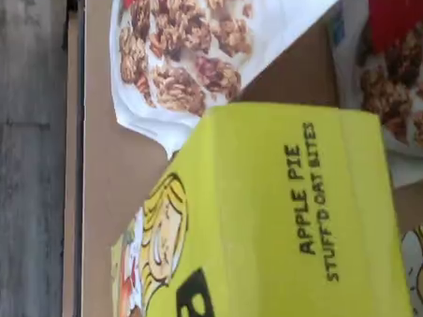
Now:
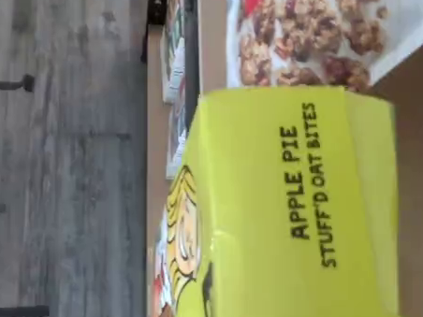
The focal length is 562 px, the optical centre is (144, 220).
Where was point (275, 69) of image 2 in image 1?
[151, 68]
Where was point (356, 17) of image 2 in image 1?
[223, 14]
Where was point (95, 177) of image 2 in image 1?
[12, 168]
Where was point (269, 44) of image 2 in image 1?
[144, 40]
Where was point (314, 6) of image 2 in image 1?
[185, 1]
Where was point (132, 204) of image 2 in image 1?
[50, 197]
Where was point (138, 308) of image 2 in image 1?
[55, 304]
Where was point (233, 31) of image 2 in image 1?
[115, 23]
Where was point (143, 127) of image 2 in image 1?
[63, 117]
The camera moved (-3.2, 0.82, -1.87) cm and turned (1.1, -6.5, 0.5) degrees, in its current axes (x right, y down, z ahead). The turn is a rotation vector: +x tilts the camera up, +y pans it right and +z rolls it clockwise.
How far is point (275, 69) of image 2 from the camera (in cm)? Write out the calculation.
Same point in image 1: (151, 68)
Lens distortion: small
With the camera's turn undone = (151, 68) rotated by (-1.1, 6.5, -0.5) degrees = (214, 78)
Disparity in x = 214 − 275 = -61 px
Pixels from centre = 214 − 144 = 70 px
Depth = (focal length × move right − pixels from centre × move ahead) ÷ disparity = (562 × (-3.2) − 70 × (-1.87)) ÷ (-61) = (-1798.4 − (-130.9)) ÷ (-61) = -1667.5 ÷ (-61) = 27.3 cm
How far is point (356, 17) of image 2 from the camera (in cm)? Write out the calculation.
Same point in image 1: (223, 14)
Lens distortion: small
With the camera's turn undone = (223, 14) rotated by (-1.1, 6.5, -0.5) degrees = (287, 21)
Disparity in x = 287 − 356 = -69 px
Pixels from centre = 287 − 144 = 143 px
Depth = (focal length × move right − pixels from centre × move ahead) ÷ disparity = (562 × (-3.2) − 143 × (-1.87)) ÷ (-69) = (-1798.4 − (-267.41)) ÷ (-69) = -1530.99 ÷ (-69) = 22.2 cm
